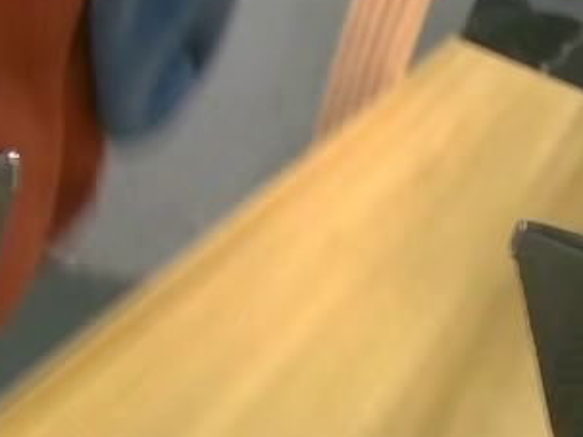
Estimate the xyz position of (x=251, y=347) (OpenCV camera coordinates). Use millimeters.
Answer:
(-20, 60, 361)

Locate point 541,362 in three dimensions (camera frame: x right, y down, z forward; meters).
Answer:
(0.032, 0.019, 0.103)

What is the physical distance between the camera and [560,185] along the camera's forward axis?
1.775 feet

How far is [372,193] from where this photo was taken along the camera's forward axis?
19.10 inches

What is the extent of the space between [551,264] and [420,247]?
350mm

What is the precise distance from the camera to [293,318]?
15.08 inches

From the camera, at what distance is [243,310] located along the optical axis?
0.38m

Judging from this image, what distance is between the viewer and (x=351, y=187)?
0.49 meters

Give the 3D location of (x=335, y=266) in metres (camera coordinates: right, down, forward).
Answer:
(0.023, 0.026, 0.421)

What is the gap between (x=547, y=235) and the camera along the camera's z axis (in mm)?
105

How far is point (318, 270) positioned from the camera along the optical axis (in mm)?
415

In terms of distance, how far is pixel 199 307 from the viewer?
37.3 centimetres

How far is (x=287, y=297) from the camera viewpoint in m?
0.39

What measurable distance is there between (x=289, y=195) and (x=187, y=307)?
0.12 m
